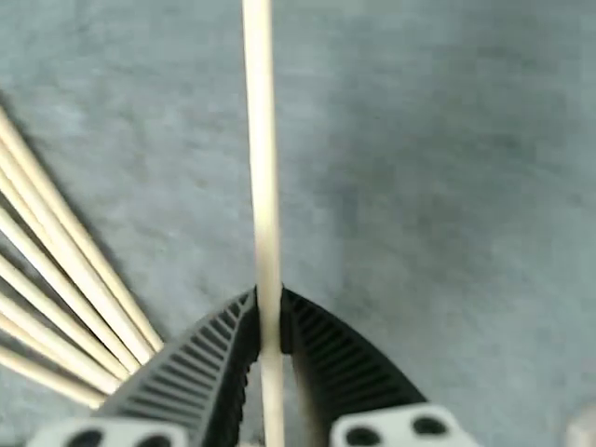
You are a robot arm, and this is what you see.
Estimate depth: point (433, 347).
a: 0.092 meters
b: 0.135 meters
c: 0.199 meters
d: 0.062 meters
c
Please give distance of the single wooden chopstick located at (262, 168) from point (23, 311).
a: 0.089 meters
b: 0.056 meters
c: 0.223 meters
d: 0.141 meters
d
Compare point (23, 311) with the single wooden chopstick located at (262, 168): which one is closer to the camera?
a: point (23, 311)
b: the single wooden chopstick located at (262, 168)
b
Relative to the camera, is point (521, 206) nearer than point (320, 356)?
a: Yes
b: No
b
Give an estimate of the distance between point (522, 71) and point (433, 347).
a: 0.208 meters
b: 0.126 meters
b
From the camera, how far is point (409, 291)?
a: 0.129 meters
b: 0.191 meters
b
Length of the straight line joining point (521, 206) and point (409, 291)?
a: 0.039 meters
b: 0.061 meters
b
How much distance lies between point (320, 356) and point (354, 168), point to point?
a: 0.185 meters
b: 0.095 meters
b
